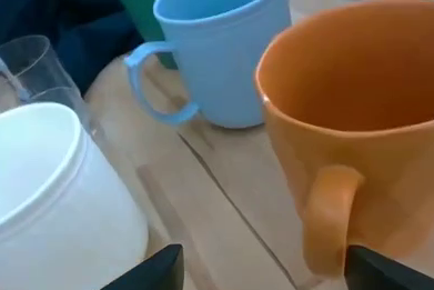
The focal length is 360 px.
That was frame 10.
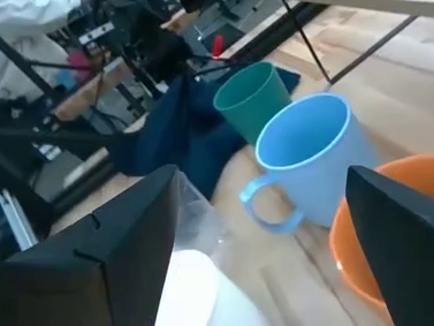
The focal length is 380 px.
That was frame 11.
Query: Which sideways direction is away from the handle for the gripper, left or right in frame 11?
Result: left
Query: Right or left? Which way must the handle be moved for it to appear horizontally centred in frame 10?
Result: left
